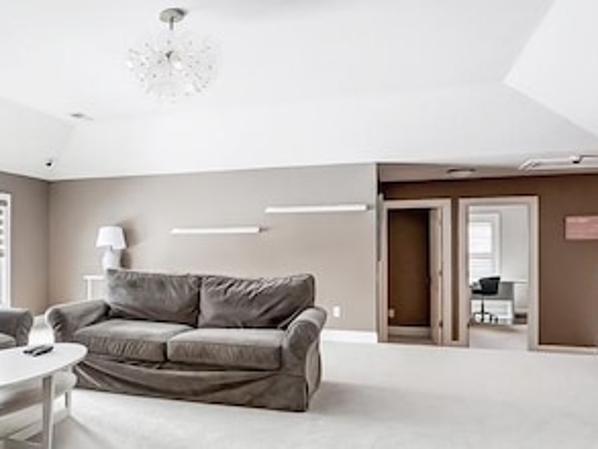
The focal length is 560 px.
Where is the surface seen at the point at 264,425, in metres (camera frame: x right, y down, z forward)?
(-0.24, 1.23, 3.42)

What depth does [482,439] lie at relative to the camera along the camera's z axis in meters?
3.45

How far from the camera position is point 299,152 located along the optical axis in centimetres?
654

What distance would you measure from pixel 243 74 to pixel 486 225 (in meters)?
7.69

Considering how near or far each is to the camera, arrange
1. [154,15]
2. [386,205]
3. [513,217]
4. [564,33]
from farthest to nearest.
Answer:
[513,217] → [386,205] → [564,33] → [154,15]

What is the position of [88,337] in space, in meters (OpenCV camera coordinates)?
(-1.60, 0.86, 3.97)

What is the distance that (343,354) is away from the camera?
5847 mm

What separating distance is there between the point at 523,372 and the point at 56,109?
16.4ft

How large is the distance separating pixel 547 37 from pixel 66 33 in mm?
3287

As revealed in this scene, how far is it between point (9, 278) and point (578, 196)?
7.26m

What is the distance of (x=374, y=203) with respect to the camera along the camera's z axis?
6.73 metres

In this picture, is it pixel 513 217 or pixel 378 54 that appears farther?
pixel 513 217

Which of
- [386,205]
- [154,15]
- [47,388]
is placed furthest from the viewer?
[386,205]

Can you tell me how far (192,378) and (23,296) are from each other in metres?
4.04

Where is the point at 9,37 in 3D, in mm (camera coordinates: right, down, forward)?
(-1992, -1299, 3515)

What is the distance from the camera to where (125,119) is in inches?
242

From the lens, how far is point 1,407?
104 inches

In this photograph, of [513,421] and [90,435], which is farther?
[513,421]

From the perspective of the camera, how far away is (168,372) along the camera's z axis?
151 inches

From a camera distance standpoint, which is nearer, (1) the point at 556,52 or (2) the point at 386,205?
(1) the point at 556,52

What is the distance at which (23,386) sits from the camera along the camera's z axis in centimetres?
272

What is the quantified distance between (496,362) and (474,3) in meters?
3.34

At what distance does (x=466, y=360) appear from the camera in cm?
576
